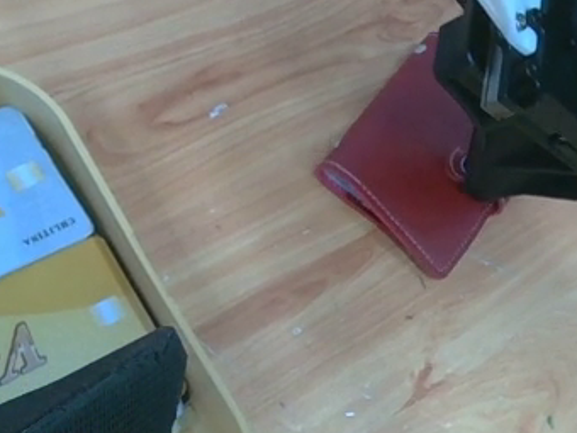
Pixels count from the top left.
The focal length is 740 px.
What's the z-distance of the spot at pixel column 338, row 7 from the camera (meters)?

Relative to the camera, the spot at pixel column 338, row 7 sits at a depth of 0.375 meters.

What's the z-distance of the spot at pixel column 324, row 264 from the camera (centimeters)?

From where the picture was taken, the spot at pixel column 324, row 264 is about 32.0 centimeters away.

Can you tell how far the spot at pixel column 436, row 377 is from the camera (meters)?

The spot at pixel column 436, row 377 sits 0.314 meters from the camera.

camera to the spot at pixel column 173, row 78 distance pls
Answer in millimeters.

Relative to the camera, the spot at pixel column 173, row 78 sits at a depth of 333 millimeters.

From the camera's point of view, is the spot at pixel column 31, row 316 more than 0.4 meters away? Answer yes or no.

no

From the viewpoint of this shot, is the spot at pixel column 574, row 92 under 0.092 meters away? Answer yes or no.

no

